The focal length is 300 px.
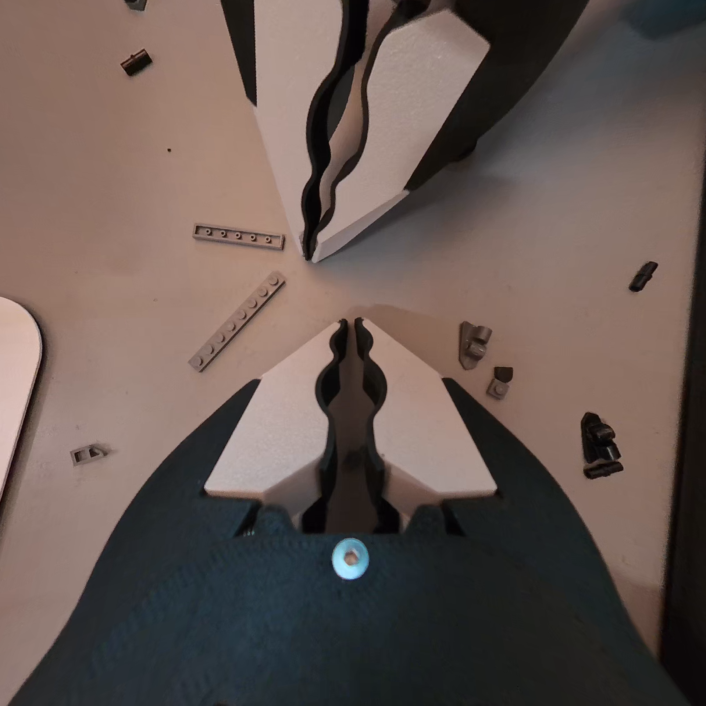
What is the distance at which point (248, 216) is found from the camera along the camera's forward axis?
0.525 feet

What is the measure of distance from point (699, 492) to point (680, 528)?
0.063 ft

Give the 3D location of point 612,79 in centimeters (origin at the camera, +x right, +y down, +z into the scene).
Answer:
(14.3, -15.1, 16.4)

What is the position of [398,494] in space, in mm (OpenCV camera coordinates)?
(11, 33, 69)

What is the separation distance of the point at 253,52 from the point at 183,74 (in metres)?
0.126

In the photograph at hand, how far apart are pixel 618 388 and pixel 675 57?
7.41 inches

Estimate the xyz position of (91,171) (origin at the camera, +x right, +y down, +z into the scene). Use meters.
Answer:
(-0.143, -0.099, 0.162)

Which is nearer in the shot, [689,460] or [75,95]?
[689,460]

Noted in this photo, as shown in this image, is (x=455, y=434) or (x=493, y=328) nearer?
(x=455, y=434)

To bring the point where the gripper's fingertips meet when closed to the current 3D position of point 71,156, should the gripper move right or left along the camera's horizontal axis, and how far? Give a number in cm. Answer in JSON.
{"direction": "left", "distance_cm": 15.5}

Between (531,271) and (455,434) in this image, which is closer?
(455,434)

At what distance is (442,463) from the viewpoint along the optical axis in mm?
69

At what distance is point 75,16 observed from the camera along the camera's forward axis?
0.170 m

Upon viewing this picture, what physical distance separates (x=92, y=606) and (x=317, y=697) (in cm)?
3.8

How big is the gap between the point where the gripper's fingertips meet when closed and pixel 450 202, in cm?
8.4

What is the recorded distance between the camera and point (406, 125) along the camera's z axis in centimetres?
8.9

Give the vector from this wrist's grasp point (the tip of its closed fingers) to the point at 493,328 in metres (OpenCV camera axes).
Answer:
(0.073, 0.003, 0.002)

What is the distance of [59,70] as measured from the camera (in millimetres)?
167

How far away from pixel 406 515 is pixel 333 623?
0.113ft

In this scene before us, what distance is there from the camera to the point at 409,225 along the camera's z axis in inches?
6.25

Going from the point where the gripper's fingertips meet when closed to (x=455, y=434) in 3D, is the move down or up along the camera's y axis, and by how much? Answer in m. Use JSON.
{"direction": "down", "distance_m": 0.036}

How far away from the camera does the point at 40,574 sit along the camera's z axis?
145 millimetres

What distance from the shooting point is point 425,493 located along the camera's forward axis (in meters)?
0.063

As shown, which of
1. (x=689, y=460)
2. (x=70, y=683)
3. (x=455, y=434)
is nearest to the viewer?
(x=70, y=683)

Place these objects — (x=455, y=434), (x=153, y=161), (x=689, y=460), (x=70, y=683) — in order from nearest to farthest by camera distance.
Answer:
1. (x=70, y=683)
2. (x=455, y=434)
3. (x=689, y=460)
4. (x=153, y=161)

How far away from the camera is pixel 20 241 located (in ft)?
0.523

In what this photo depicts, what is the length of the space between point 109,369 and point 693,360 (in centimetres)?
29.8
